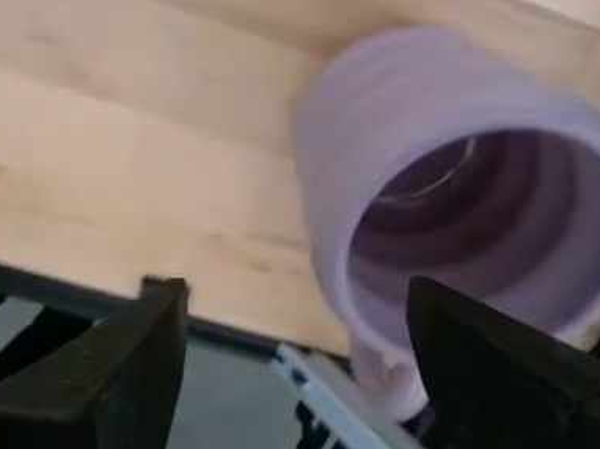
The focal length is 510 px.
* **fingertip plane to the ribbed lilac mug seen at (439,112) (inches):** 1
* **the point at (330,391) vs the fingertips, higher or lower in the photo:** lower
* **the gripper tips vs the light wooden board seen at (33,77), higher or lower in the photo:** lower
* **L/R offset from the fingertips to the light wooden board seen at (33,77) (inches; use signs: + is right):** -4
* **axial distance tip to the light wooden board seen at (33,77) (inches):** 5
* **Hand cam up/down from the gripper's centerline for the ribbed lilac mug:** up
